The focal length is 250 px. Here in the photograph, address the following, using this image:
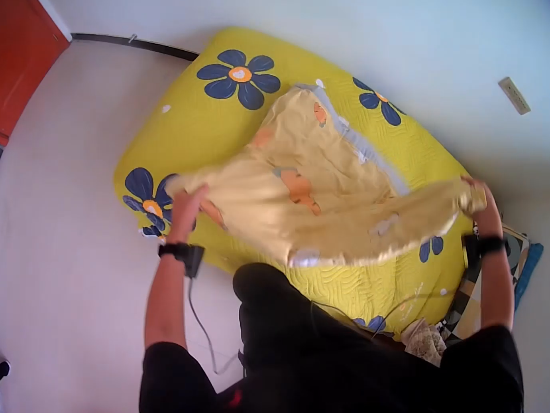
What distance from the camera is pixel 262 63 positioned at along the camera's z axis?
84.9cm

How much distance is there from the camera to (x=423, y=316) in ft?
3.001

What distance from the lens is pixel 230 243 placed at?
0.746 m

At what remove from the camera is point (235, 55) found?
0.838 m

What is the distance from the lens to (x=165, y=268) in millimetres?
396

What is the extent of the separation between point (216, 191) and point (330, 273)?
52.4 centimetres

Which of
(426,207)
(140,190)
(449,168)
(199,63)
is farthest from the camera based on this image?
(449,168)

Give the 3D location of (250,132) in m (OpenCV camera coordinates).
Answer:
(-0.080, -0.250, 0.803)

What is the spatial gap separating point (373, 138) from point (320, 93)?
295 mm

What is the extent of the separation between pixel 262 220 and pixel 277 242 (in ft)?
0.201

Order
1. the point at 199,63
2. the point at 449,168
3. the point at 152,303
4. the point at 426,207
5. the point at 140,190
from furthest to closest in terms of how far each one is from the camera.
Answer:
the point at 449,168 → the point at 199,63 → the point at 140,190 → the point at 426,207 → the point at 152,303

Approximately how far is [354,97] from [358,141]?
21.0cm

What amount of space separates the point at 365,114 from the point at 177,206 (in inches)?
32.15

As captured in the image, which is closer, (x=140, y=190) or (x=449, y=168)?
(x=140, y=190)

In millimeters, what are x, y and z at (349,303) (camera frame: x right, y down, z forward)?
(285, 359, 845)

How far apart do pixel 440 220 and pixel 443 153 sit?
29.79 inches

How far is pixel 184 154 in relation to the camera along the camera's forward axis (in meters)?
0.729

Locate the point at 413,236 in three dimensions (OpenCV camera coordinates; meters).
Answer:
(0.288, 0.057, 0.447)

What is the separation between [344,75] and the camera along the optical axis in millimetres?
937

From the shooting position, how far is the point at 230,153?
76.2cm

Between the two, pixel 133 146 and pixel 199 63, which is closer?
pixel 133 146

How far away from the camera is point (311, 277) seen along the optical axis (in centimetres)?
81.3
